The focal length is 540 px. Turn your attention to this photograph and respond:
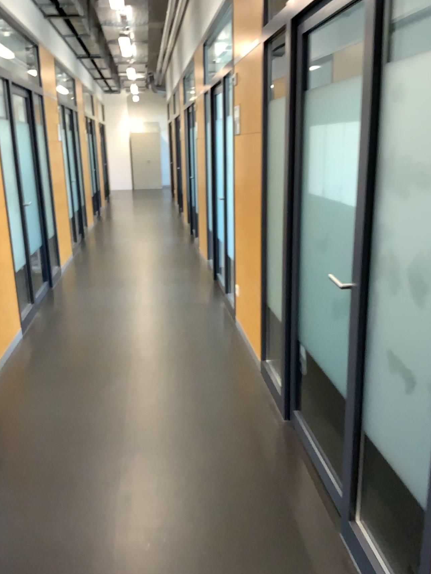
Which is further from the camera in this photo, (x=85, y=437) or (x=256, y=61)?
(x=256, y=61)

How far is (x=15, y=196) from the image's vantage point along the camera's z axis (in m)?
4.69

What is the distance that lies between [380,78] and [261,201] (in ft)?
6.46

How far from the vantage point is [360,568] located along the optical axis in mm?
1979

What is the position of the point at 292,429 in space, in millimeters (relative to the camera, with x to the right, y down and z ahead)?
(411, 770, 2907)

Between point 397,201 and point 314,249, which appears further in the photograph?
point 314,249

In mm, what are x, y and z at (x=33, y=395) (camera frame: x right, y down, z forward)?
(-1141, 677, 3357)

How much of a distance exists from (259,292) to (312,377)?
0.81m

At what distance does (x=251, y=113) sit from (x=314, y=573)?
268cm

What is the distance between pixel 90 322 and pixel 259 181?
2.00 meters

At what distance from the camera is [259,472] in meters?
2.56

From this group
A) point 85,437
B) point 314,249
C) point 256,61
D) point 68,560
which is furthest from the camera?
point 256,61

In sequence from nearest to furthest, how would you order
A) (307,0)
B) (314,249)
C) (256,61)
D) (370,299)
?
(370,299) < (307,0) < (314,249) < (256,61)

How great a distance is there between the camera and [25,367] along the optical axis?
376 cm

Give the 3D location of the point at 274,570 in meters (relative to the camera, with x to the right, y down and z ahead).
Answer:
(0.22, 1.04, 1.99)

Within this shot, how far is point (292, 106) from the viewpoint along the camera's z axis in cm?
259

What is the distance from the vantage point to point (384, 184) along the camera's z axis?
5.52 ft

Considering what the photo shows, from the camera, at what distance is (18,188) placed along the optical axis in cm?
474

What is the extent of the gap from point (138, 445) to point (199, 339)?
152cm

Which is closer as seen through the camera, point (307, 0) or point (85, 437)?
point (307, 0)

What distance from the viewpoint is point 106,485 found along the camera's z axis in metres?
2.47

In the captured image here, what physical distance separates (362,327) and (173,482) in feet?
3.91

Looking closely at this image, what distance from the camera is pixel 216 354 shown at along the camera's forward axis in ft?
12.9
